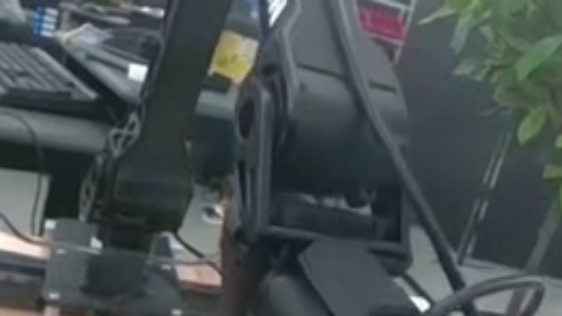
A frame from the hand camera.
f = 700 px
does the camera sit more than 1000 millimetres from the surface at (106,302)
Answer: No.
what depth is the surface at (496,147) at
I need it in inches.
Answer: Estimated at 166.1 inches.
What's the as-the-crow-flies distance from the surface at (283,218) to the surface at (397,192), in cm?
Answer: Straight line: 4.5 centimetres.
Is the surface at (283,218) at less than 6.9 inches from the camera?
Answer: No.
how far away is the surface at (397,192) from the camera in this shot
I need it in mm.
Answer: It's about 267 millimetres away.
